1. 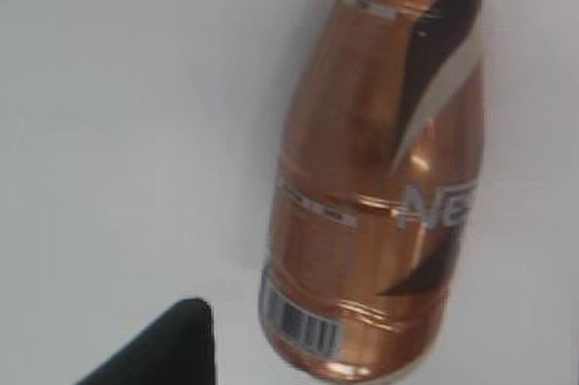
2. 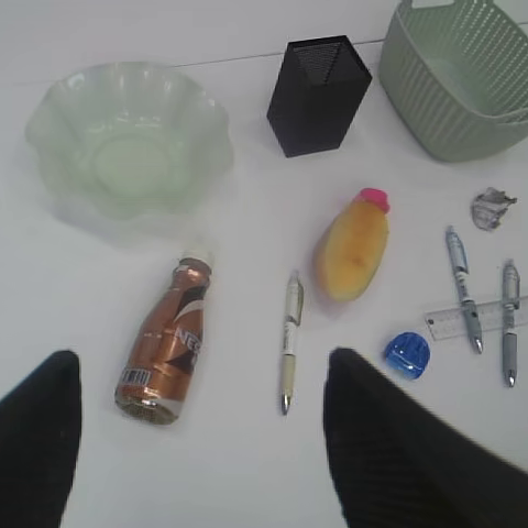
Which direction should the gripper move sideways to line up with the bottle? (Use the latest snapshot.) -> left
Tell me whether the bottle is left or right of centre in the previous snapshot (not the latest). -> right
